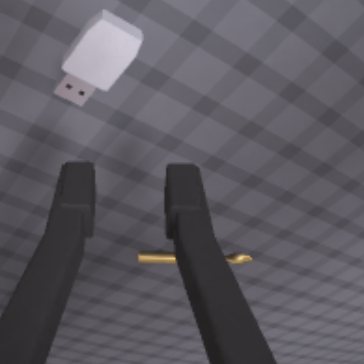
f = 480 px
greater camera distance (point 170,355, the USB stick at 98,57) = Point 170,355
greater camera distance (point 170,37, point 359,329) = Point 359,329
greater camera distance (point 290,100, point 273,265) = Point 273,265
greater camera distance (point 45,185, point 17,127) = Point 45,185
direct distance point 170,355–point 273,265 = 162 mm
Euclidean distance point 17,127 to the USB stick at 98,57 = 53 mm
